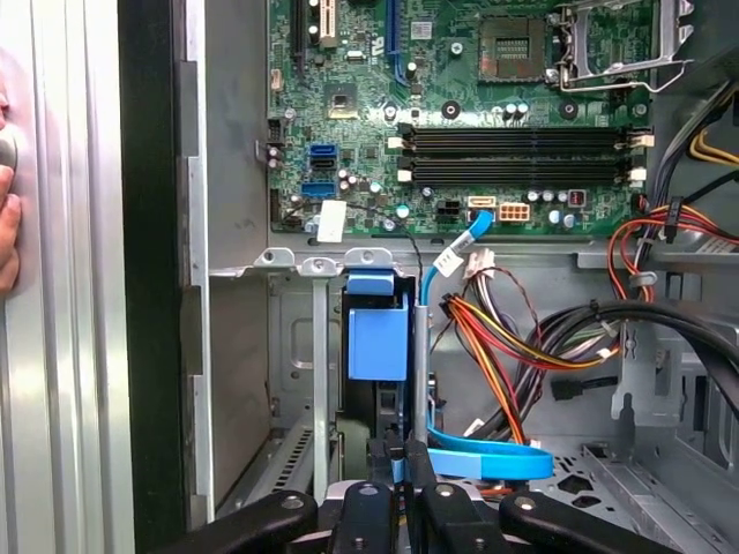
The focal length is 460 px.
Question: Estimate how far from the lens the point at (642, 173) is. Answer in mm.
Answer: roughly 271 mm

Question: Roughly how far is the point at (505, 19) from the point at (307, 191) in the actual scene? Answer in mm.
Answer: roughly 168 mm

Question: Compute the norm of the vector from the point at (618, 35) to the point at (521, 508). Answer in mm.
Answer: roughly 306 mm

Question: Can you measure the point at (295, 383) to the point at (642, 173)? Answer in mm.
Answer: roughly 265 mm

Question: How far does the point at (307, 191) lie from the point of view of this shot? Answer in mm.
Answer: roughly 303 mm

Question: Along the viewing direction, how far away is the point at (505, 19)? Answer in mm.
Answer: roughly 291 mm

